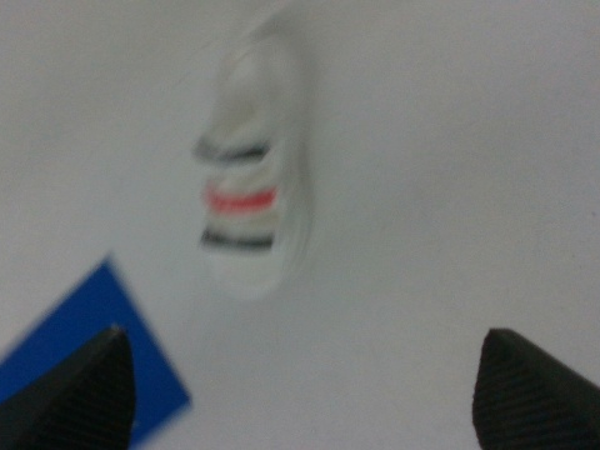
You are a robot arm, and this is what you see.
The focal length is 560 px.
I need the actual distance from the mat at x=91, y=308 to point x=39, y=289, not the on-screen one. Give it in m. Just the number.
0.043

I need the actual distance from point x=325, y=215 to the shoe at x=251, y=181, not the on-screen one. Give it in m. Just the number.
0.052

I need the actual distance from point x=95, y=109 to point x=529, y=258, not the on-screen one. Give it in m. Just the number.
0.265

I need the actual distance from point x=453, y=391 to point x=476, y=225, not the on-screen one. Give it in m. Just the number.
0.081

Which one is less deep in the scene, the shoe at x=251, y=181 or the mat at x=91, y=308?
shoe

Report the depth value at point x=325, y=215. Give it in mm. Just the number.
303

